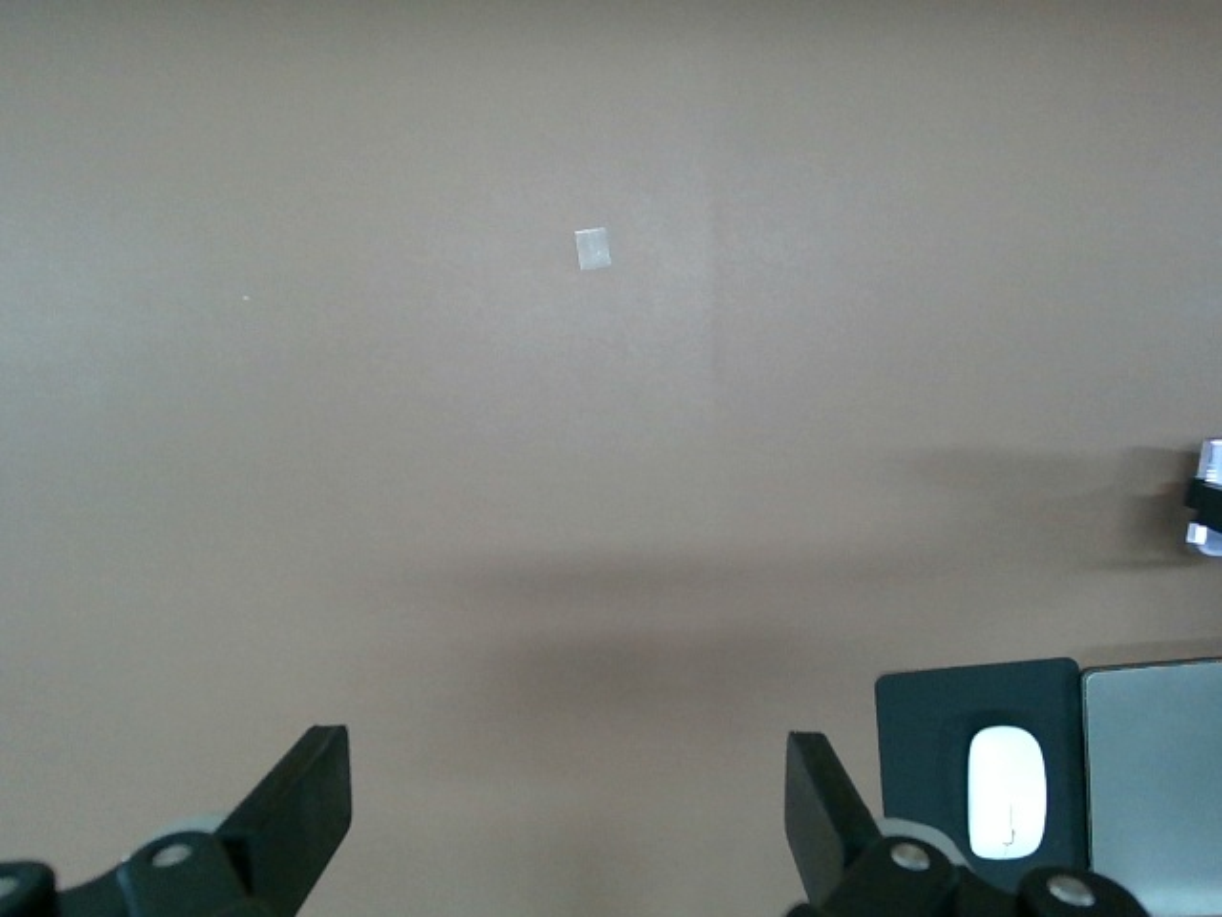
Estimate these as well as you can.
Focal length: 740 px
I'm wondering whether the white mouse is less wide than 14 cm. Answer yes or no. Yes
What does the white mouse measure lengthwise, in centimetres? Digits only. 10.9
